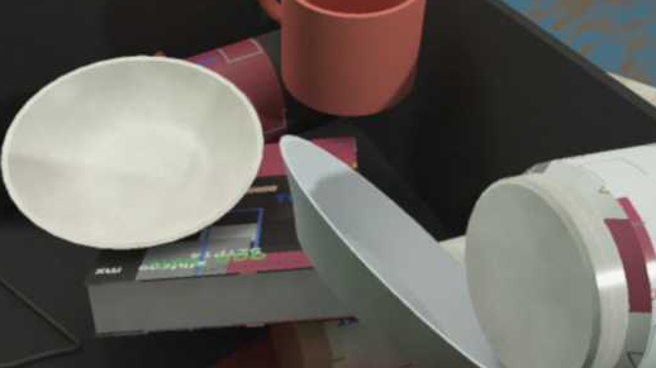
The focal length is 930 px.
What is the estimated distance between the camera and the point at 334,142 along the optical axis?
60.4 centimetres

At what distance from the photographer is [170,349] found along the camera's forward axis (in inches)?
21.09

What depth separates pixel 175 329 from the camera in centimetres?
43.8

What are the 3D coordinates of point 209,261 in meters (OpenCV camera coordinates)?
(-0.057, 0.037, 0.443)

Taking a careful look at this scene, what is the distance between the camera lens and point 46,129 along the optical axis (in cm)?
51.2

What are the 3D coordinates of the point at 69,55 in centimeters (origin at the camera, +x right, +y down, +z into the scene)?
(-19.2, -9.6, 67.7)

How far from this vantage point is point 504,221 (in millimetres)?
364

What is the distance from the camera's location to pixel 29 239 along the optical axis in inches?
23.94

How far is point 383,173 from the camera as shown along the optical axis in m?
0.718

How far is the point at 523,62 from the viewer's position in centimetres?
55.7

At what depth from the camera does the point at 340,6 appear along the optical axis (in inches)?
25.12
